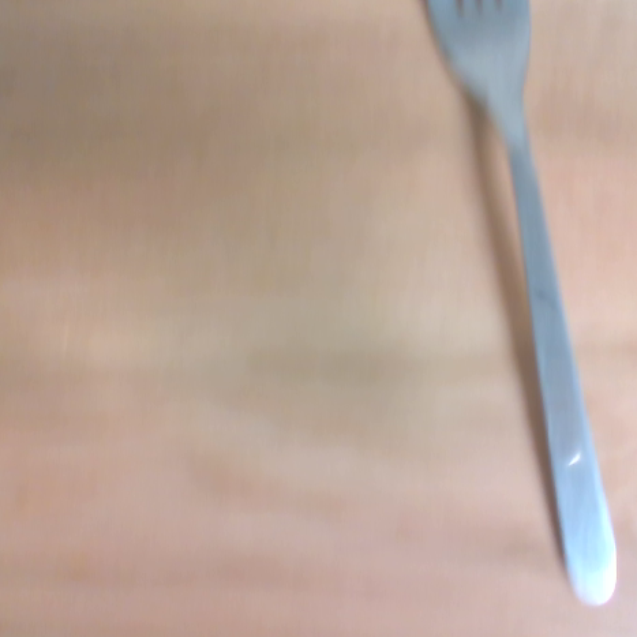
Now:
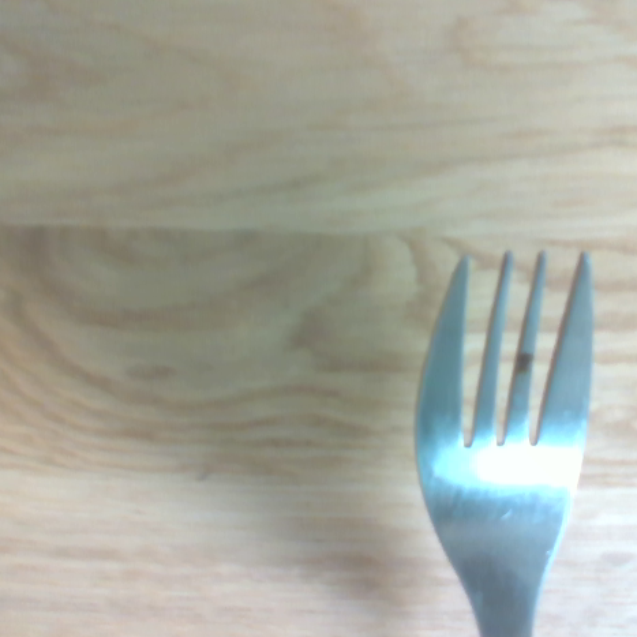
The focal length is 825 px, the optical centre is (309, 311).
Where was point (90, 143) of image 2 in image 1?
out of view
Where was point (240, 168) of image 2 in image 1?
out of view
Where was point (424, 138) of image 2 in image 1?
out of view
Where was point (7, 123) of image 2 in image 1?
out of view
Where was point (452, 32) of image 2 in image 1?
out of view
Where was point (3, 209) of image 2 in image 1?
out of view
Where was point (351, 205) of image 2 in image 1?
out of view
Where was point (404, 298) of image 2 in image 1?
out of view
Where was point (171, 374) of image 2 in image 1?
out of view
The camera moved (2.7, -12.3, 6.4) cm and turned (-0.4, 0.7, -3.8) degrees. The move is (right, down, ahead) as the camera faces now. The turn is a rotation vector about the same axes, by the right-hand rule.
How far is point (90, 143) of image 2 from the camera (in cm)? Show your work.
Match in image 1: out of view, so can't triangulate
Depth ≈ 17.2 cm
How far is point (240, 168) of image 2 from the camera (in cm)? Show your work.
Match in image 1: out of view, so can't triangulate
Depth ≈ 17.1 cm
